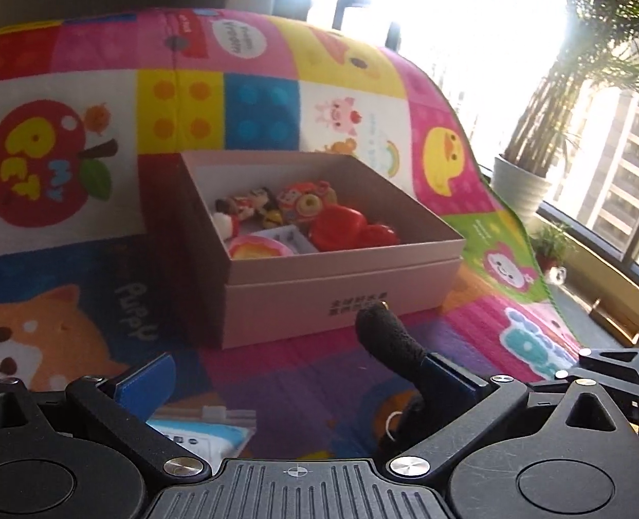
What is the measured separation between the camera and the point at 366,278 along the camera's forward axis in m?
0.263

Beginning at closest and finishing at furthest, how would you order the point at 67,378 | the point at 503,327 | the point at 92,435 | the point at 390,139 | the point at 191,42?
1. the point at 92,435
2. the point at 67,378
3. the point at 503,327
4. the point at 191,42
5. the point at 390,139

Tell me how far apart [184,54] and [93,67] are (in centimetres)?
10.5

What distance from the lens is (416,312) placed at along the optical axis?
317 millimetres

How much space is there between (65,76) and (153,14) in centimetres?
16.9

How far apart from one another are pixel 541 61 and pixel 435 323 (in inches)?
76.41

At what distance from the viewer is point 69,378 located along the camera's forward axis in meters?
0.188

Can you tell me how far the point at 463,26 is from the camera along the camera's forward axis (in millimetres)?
1960

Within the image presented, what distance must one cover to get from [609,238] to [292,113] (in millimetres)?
1996

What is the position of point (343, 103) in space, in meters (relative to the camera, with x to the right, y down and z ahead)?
(0.034, -0.211, 0.491)

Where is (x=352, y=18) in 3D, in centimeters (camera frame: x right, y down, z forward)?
(30.2, -197.0, 270.9)

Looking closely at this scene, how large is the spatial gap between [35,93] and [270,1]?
1.627 ft

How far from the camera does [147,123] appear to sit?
1.164 feet

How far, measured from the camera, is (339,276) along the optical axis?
24.9 cm

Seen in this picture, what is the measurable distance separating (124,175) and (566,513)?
40.8 cm

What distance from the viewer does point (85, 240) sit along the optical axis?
0.312 meters

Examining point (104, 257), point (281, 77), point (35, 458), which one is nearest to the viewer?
point (35, 458)

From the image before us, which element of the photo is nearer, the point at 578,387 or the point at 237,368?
the point at 578,387

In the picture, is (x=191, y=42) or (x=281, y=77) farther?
(x=281, y=77)

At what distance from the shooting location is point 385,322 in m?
0.150

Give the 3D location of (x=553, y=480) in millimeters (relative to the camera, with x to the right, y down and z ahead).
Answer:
(41, 37, 49)

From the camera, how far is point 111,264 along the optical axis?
28.9 cm

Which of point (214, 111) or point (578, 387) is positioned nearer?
point (578, 387)
